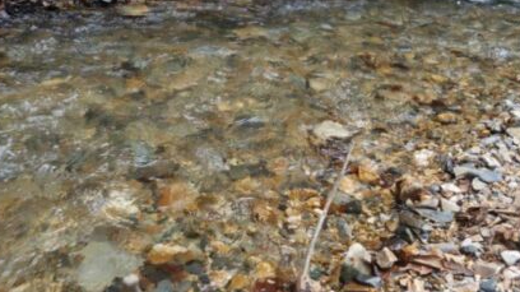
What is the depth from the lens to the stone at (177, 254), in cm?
225.8
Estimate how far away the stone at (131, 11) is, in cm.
503.7
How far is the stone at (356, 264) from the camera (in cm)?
218.0
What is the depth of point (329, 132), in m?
3.297
